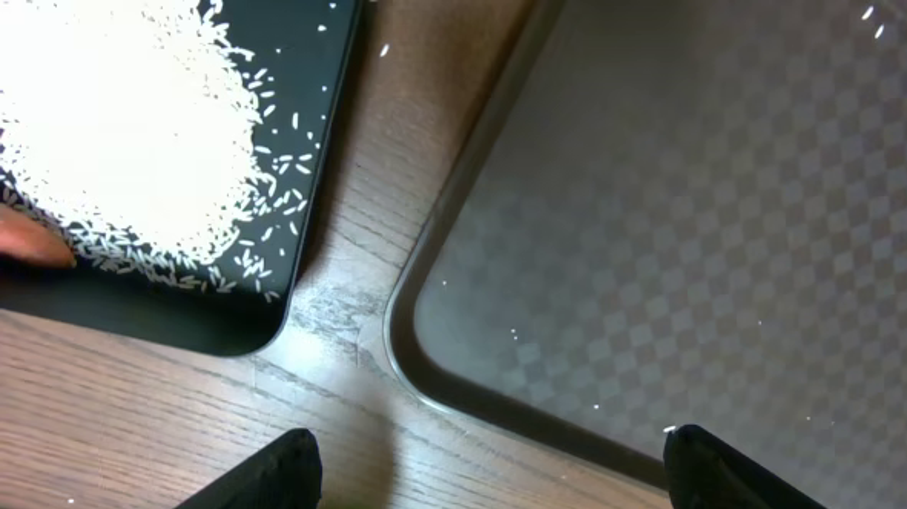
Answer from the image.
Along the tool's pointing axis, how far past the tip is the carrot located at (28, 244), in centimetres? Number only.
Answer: 12.7
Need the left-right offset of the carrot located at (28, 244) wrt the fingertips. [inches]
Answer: left by 8.0
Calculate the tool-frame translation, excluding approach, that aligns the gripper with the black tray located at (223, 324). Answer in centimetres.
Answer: left by 12.8, down by 5.1
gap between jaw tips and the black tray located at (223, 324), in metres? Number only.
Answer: 0.189
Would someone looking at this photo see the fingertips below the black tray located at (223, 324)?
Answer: yes
